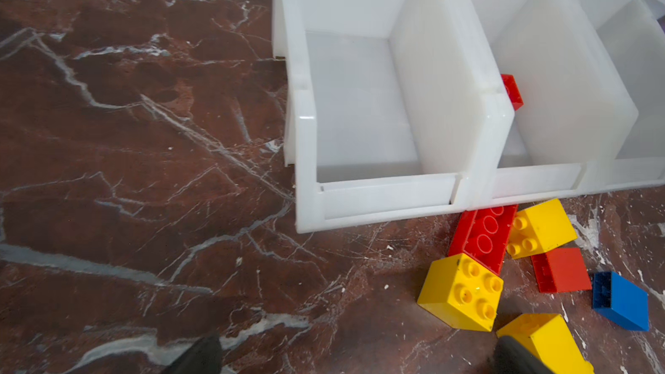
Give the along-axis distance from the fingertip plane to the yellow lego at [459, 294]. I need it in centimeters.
around 5.8 centimeters

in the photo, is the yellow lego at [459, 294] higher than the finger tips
yep

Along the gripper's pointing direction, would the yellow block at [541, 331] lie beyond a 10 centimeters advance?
nope

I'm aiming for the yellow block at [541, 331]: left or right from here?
right

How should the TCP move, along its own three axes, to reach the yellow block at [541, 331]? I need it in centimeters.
right: 12.0 centimeters, down: 7.0 centimeters and forward: 6.2 centimeters

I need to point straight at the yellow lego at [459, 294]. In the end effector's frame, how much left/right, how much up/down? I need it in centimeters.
right: 6.0 centimeters and down: 3.6 centimeters

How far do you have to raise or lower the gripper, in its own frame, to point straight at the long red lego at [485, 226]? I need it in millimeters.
down: 28 millimeters

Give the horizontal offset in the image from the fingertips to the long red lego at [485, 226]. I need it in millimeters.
right: 96 millimeters

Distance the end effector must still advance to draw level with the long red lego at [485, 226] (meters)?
around 0.113 meters

